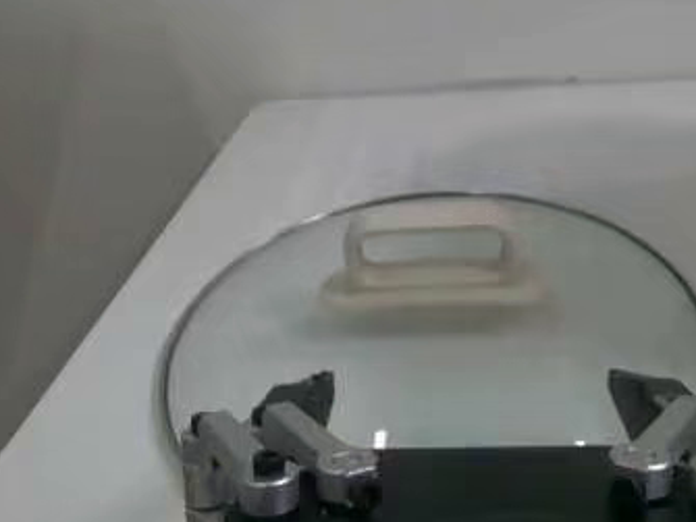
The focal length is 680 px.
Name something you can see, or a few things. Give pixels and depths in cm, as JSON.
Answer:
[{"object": "cover", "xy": [437, 321], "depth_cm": 36.6}]

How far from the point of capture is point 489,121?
1.948 ft

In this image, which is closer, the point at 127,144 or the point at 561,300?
the point at 561,300

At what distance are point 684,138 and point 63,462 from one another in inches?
18.87

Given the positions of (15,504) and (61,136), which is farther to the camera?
(61,136)

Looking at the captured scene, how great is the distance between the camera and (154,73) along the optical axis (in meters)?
0.71

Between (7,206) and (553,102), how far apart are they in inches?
24.42

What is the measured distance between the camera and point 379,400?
329 mm

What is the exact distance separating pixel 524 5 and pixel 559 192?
0.796 ft

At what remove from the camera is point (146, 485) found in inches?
12.24

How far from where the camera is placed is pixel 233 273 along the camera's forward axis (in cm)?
43.9

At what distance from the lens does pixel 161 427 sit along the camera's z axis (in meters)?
0.34

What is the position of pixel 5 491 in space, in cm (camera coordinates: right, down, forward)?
(-14.7, 9.9, 32.2)

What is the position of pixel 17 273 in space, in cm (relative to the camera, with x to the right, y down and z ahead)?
(-39.4, 1.3, 88.1)

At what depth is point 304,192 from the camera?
524 mm

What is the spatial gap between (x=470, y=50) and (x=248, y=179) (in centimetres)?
26.1

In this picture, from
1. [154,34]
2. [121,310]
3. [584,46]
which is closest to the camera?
[121,310]

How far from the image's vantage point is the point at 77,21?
2.276ft
